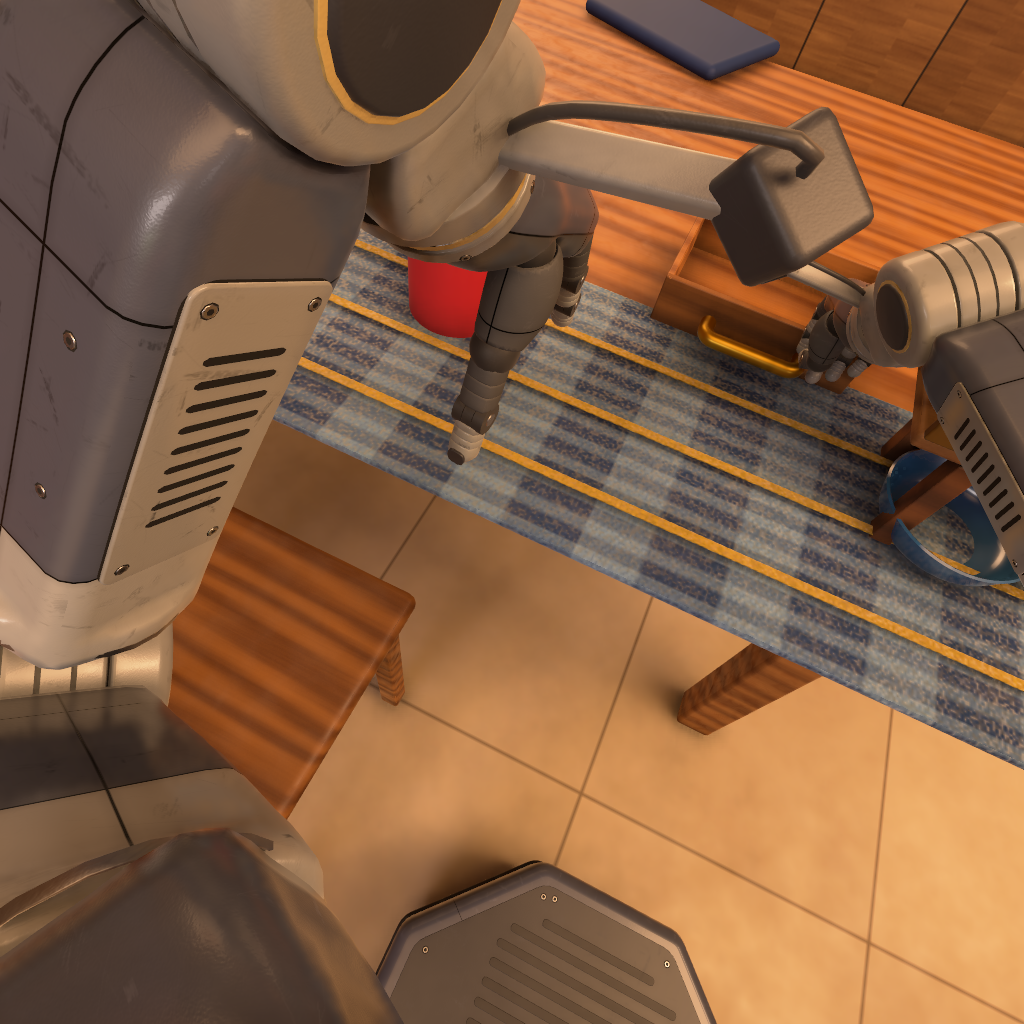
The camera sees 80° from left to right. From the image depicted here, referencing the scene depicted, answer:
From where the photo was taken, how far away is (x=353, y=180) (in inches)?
4.92

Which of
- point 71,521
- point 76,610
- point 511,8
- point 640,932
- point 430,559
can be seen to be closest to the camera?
point 511,8

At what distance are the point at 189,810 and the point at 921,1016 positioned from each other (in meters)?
1.390

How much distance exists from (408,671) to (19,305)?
1141mm

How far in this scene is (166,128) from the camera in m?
0.099

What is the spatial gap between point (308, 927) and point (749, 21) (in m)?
3.840

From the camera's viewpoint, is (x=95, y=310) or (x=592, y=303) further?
(x=592, y=303)

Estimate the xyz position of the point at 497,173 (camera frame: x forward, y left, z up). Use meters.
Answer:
(0.160, 0.004, 0.090)

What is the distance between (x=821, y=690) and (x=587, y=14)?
140.8cm

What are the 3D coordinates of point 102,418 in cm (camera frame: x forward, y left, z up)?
(12.8, 8.7, 2.0)

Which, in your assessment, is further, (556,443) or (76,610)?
(556,443)

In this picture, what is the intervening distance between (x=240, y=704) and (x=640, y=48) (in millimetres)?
1226

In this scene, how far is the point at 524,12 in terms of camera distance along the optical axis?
1078 millimetres

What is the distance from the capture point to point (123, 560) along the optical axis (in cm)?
16.4

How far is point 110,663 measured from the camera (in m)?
0.253

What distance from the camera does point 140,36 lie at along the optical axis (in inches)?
3.93

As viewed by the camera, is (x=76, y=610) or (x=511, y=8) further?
(x=76, y=610)

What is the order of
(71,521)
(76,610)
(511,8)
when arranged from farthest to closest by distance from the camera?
(76,610), (71,521), (511,8)

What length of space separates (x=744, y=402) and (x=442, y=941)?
76.0cm

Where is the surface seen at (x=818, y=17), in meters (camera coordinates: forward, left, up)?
(2.753, -1.399, 2.257)

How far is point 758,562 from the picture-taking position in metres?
0.516

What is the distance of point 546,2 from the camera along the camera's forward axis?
111.3 cm

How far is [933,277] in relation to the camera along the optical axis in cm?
32.7
